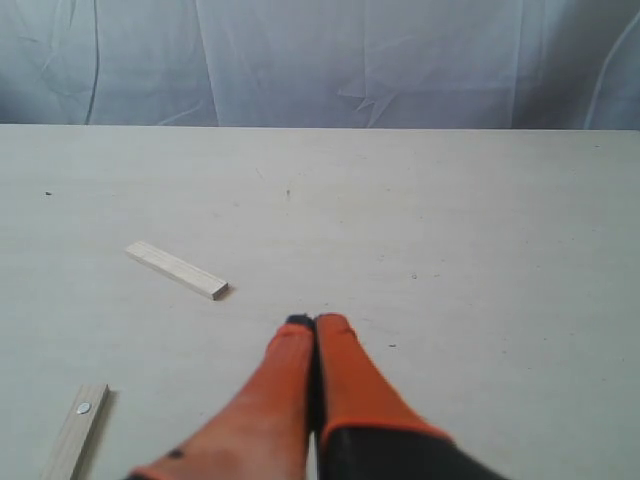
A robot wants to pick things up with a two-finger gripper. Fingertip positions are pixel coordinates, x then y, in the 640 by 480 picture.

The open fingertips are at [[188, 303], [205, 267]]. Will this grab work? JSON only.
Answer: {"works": true}

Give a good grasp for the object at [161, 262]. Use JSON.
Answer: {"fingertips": [[155, 285], [190, 260]]}

